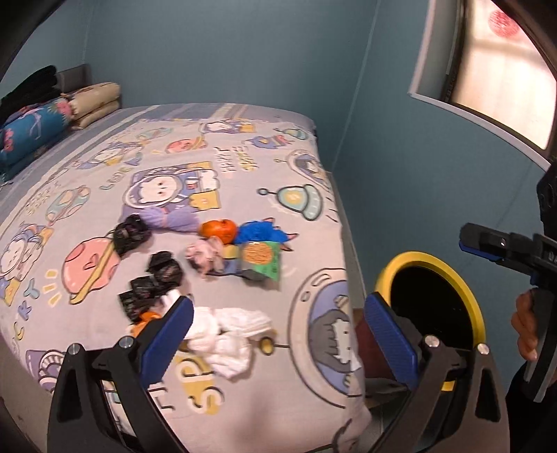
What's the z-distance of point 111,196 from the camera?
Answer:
44.3 cm
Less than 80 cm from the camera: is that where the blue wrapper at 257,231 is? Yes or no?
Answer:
Yes
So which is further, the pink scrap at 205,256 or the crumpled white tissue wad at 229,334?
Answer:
The pink scrap
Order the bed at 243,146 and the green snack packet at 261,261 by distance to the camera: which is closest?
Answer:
The green snack packet
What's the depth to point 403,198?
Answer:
74.7 cm
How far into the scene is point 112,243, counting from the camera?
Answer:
33.9 cm
